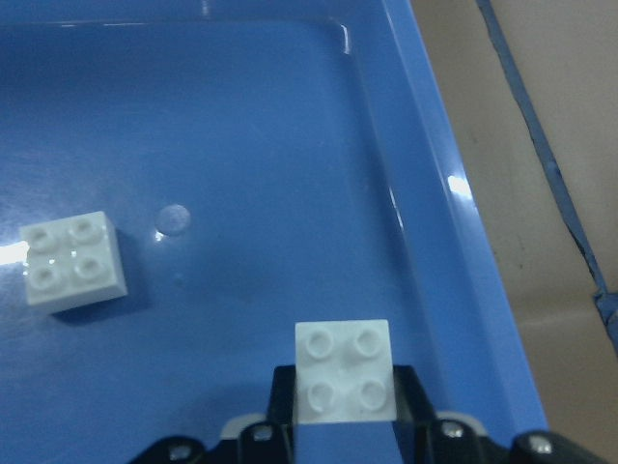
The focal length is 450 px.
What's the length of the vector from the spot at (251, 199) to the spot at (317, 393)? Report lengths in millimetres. 104
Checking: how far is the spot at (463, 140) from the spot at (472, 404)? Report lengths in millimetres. 138
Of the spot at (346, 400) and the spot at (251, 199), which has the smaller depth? spot at (346, 400)
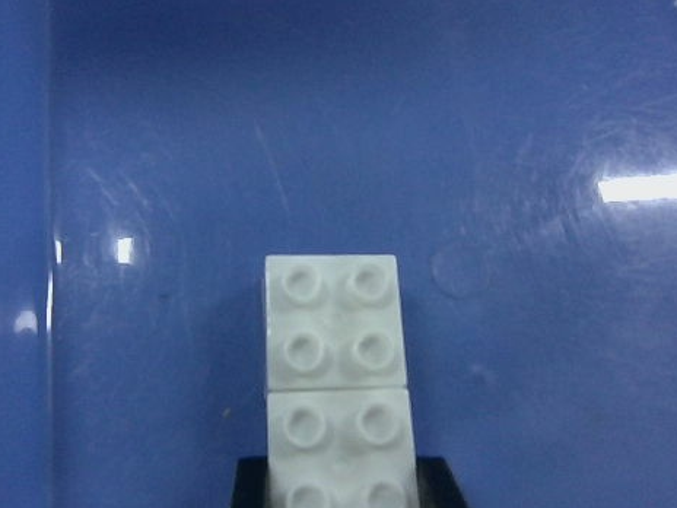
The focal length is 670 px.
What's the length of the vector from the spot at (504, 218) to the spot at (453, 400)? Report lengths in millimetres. 54
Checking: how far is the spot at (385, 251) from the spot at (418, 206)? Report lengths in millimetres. 17
